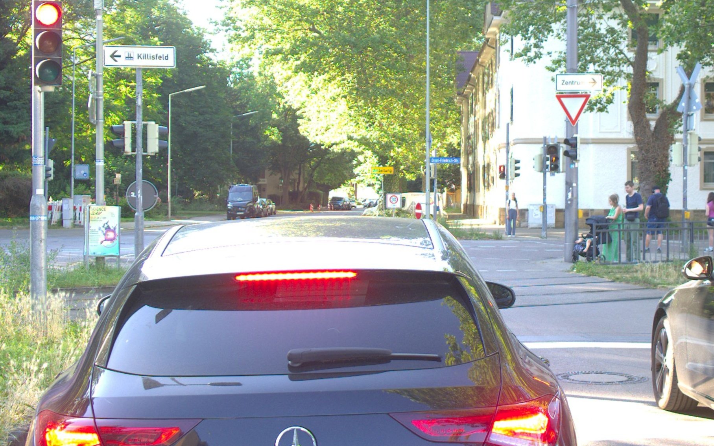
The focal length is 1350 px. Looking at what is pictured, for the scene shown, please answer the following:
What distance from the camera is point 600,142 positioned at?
58.3 meters

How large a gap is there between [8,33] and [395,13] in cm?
1800

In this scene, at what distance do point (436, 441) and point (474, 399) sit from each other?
223 mm

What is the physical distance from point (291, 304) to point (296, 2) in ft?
193

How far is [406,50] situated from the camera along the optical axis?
63634 mm

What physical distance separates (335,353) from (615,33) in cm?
4434

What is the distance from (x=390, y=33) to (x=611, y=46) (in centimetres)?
1578

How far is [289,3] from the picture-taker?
70.5 meters

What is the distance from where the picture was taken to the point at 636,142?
190ft

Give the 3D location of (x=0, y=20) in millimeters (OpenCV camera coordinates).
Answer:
(-16292, -9180, 61577)

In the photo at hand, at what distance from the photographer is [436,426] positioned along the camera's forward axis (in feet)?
11.9

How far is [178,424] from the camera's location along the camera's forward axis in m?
3.63

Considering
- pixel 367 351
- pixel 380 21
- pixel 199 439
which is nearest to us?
pixel 199 439

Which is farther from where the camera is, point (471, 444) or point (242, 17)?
point (242, 17)

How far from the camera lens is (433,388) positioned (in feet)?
12.4

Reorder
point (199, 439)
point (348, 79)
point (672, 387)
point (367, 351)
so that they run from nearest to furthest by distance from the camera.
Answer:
point (199, 439)
point (367, 351)
point (672, 387)
point (348, 79)

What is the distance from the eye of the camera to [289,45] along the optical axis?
221 feet

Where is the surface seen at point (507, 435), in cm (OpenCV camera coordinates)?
(42, 59, 375)

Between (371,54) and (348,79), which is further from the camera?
(348,79)

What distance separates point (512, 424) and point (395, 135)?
195 feet

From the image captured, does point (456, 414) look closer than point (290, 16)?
Yes

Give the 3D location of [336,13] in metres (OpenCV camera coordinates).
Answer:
(-0.99, -9.83, 63.60)

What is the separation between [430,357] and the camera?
152 inches
